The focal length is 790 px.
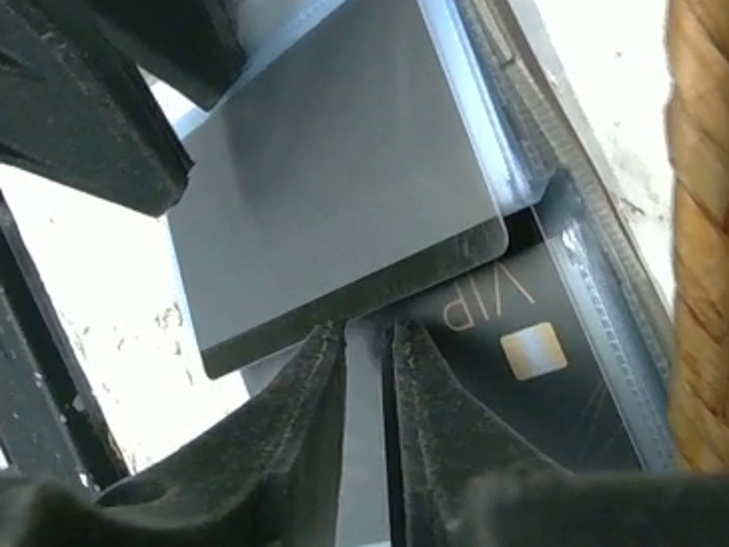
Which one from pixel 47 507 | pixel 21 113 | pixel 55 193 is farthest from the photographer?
pixel 55 193

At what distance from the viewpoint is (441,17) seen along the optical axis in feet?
0.45

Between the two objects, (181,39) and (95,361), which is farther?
(95,361)

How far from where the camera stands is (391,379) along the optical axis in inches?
6.29

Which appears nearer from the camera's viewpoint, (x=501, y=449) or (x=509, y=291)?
(x=501, y=449)

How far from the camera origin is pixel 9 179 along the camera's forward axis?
0.24m

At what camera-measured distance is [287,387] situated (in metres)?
0.11

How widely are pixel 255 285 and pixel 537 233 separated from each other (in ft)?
0.23

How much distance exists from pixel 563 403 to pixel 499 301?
2.2 centimetres

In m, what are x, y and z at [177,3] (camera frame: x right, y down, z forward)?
(-0.037, -0.054, 0.155)

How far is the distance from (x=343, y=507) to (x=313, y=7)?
0.11 metres

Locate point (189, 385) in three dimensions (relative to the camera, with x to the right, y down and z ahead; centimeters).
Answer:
(-4.7, 3.0, 21.7)

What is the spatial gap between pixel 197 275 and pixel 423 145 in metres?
0.07

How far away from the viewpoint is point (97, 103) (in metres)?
0.12

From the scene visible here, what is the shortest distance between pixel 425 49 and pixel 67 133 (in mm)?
63

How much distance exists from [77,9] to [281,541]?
8.1cm

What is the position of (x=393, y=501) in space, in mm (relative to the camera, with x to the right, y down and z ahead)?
(6, 48, 167)

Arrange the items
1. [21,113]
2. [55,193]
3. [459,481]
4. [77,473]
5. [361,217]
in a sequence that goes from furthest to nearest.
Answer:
[77,473] → [55,193] → [361,217] → [21,113] → [459,481]

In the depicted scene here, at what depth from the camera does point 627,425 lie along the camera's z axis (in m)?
0.14

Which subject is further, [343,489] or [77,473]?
[77,473]

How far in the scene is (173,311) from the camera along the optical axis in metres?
0.21

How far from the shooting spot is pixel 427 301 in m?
0.15

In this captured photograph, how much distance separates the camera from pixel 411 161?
5.84 inches
